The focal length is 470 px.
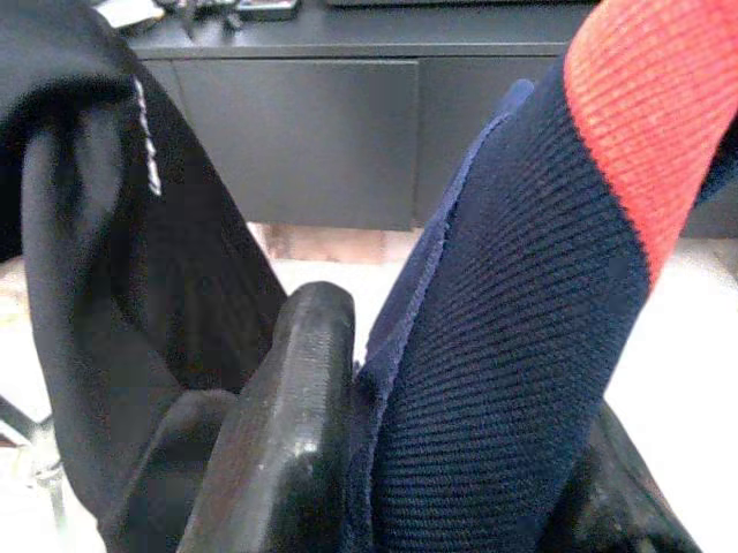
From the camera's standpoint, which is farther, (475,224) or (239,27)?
(239,27)

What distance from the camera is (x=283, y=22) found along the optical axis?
2.421 ft

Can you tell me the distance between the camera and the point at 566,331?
0.06 m

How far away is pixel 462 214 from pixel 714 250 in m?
1.27

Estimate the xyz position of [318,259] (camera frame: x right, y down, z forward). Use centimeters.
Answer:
(-13.6, -3.5, 111.5)

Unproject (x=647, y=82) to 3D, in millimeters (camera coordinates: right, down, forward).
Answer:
(31, -22, 53)

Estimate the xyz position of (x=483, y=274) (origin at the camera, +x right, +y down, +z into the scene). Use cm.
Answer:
(1.4, 0.0, 6.0)

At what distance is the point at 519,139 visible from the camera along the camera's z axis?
0.06 metres

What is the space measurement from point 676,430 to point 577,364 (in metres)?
0.96

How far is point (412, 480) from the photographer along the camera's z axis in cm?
6.2

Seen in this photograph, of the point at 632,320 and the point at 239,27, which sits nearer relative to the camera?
the point at 632,320

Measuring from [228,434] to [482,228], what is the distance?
0.04 m

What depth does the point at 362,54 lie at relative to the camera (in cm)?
66.2

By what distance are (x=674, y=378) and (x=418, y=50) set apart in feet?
2.49

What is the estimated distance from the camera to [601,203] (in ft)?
0.18

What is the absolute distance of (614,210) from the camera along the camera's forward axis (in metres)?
0.06

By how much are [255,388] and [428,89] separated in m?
0.68

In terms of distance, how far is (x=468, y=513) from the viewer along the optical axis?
58 mm

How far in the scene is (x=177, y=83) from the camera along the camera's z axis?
71.5cm

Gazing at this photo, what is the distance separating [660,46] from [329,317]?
57mm

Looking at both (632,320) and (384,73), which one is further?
(384,73)
